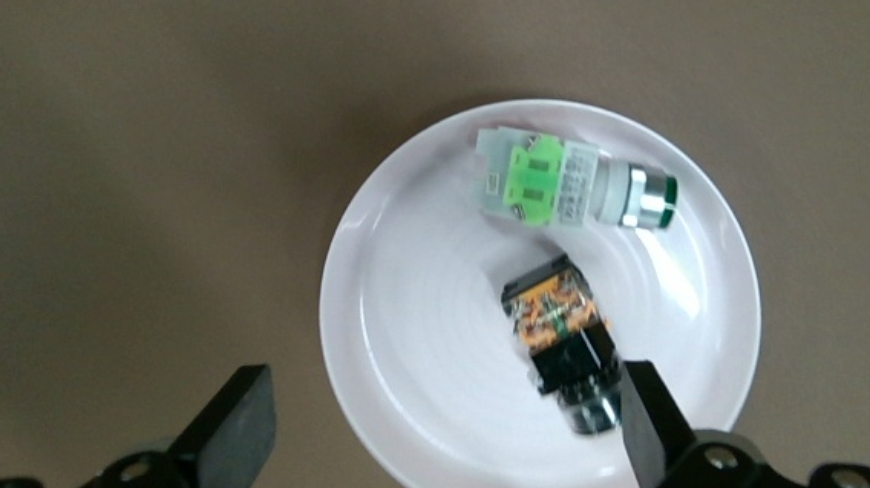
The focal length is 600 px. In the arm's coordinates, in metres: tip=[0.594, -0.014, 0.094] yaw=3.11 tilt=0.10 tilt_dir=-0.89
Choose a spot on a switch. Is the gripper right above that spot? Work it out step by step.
Switch: pixel (561, 337)
Where the gripper would land: (473, 283)
Offset right in the image ≈ 0.037 m
Offset up in the image ≈ -0.016 m
Image right, in the arm's axes = (cos(yaw), sin(yaw)) = (cos(3.11), sin(3.11)) = (-1.000, 0.032)
Image up, in the arm's axes = (-sin(yaw), cos(yaw)) = (-0.032, -1.000)
Move = offset right × image right + offset up × image up = 0.037 × (-1.000, 0.032) + (-0.016) × (-0.032, -1.000) = (-0.036, 0.017) m
Target = tip + move = (0.594, -0.014) + (-0.036, 0.017) = (0.558, 0.003) m
Length of the move = √((-0.036)² + 0.017²) = 0.040 m
Lined up (within 0.02 m)? 0.040 ≥ 0.02, so no
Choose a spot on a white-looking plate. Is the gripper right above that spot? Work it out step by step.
White-looking plate: pixel (421, 309)
Where the gripper would land: (473, 283)
Offset right in the image ≈ -0.023 m
Offset up in the image ≈ -0.012 m
Image right, in the arm's axes = (cos(yaw), sin(yaw)) = (cos(3.11), sin(3.11)) = (-1.000, 0.032)
Image up, in the arm's axes = (-sin(yaw), cos(yaw)) = (-0.032, -1.000)
Move = offset right × image right + offset up × image up = -0.023 × (-1.000, 0.032) + (-0.012) × (-0.032, -1.000) = (0.023, 0.011) m
Target = tip + move = (0.594, -0.014) + (0.023, 0.011) = (0.617, -0.003) m
Length of the move = √(0.023² + 0.011²) = 0.025 m
Lined up (within 0.02 m)? 0.025 ≥ 0.02, so no
